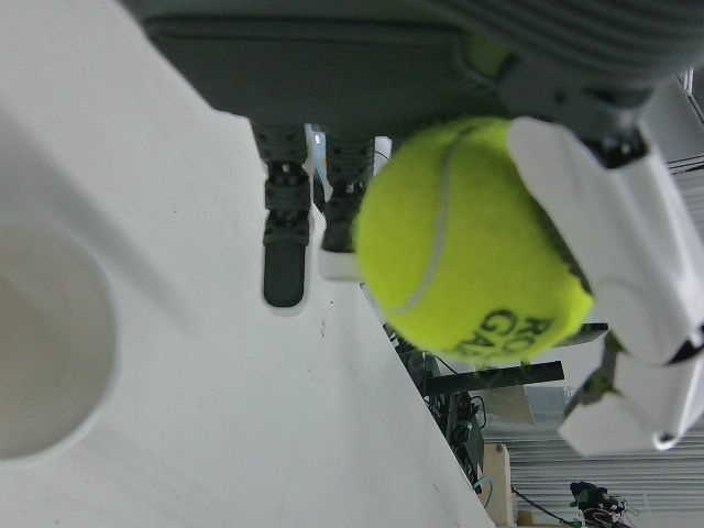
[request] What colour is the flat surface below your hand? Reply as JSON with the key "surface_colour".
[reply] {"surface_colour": "white"}
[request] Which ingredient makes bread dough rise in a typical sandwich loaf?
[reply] Yeast
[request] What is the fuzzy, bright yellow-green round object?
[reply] It is a tennis ball.
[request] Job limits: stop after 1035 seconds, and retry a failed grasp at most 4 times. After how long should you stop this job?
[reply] 1035 seconds
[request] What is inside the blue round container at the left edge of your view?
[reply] The container is white, not blue, and it looks empty.
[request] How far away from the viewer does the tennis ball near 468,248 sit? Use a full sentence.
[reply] The distance between the lens and the tennis ball near 468,248 is 10.9 centimeters.
